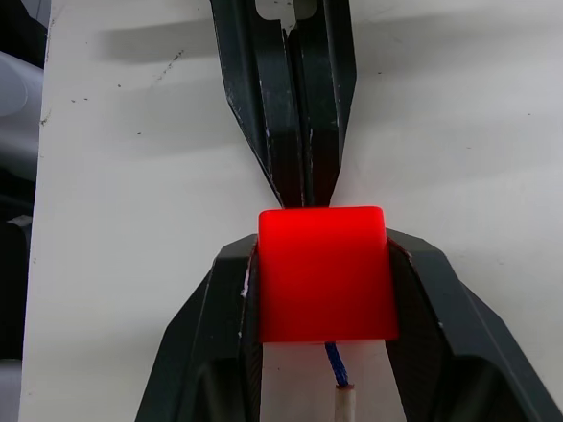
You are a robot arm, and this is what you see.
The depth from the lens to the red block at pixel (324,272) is 0.080 m.
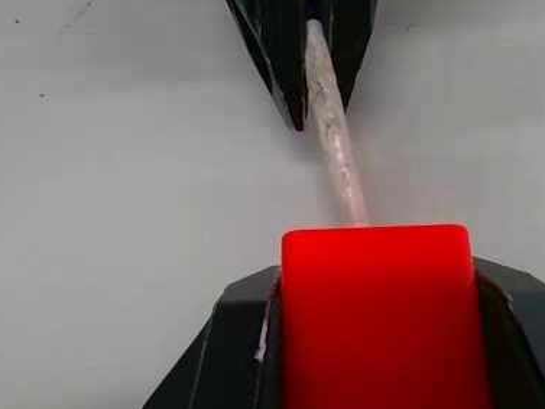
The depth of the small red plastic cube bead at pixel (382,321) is 0.077 m.
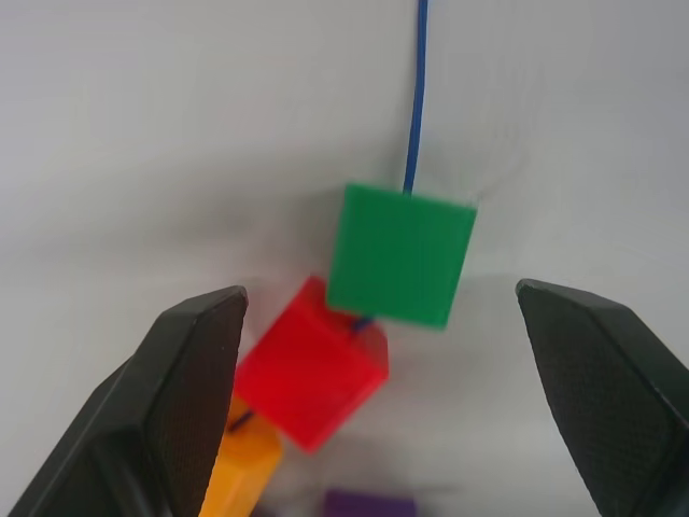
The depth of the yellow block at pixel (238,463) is 0.121 m.
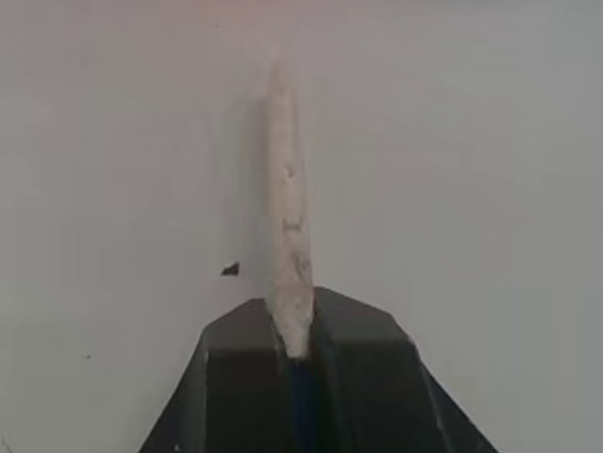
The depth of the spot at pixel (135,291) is 0.116 m.
